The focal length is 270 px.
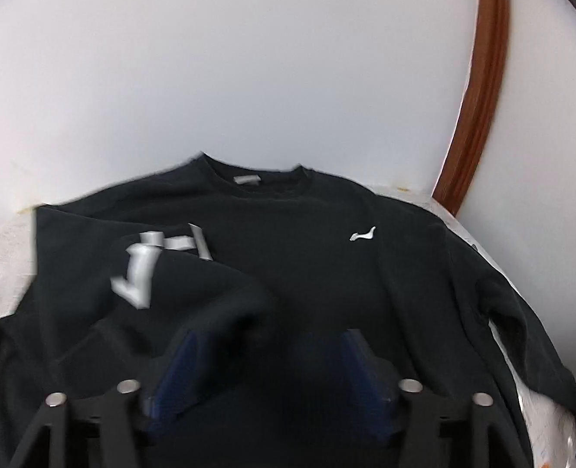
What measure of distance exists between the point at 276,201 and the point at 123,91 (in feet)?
0.925

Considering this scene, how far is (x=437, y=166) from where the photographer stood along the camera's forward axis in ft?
1.788

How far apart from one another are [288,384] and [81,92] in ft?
1.485

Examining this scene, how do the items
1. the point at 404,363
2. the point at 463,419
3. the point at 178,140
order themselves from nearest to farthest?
the point at 463,419, the point at 404,363, the point at 178,140

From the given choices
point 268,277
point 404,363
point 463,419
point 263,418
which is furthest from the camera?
point 268,277

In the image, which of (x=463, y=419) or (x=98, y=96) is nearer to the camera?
(x=463, y=419)

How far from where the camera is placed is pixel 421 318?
25.4 centimetres

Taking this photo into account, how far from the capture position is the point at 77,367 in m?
0.140

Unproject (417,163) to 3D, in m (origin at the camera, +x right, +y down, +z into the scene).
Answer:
(0.283, -0.160, 0.522)

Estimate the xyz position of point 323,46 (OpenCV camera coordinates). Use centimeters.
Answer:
(6.1, -29.8, 34.2)

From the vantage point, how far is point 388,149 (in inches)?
19.04

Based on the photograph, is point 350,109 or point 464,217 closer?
point 350,109

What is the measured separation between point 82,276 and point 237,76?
0.328 metres

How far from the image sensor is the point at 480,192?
1.717 ft

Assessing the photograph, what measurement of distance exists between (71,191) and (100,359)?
327mm

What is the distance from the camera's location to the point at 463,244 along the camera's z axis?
0.306 metres

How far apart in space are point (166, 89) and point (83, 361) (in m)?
0.352

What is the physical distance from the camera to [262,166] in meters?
0.429

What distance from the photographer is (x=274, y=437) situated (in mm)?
141

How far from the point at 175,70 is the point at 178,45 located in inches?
1.52

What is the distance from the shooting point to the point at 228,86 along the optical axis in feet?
1.121

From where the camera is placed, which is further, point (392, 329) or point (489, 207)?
point (489, 207)

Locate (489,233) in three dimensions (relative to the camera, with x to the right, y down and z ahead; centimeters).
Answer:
(47.3, -1.8, 49.5)
